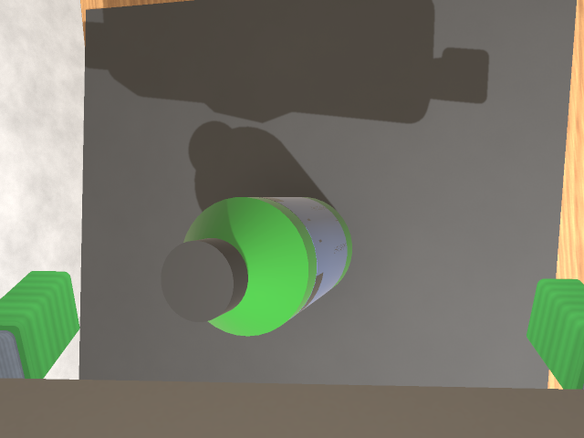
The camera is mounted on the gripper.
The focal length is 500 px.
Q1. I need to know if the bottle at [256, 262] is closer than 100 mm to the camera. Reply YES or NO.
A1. NO

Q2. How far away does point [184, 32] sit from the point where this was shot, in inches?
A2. 12.9 in

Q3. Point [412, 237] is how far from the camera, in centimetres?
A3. 28.6 cm

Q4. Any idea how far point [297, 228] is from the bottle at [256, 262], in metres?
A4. 0.027 m

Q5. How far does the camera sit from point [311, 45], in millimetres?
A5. 300 mm

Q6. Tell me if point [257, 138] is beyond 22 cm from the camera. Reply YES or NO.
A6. YES

